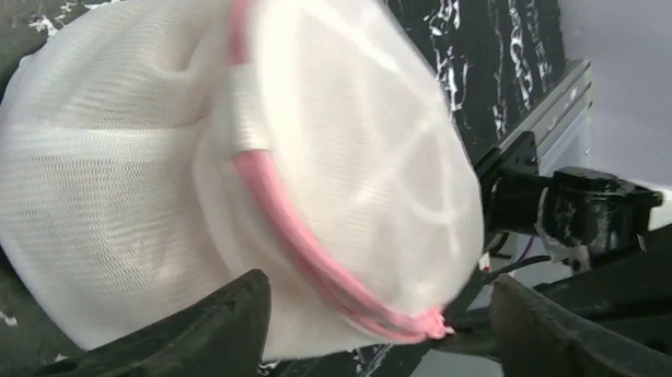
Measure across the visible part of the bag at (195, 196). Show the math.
Physical size ≈ 17.2 cm
Edge pixels: (9, 257), (449, 113)
Size in pixels = √((449 - 9)² + (257 - 113)²) = 463 px
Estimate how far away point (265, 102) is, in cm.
12.8
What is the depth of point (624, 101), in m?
0.645
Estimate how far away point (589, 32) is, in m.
0.617
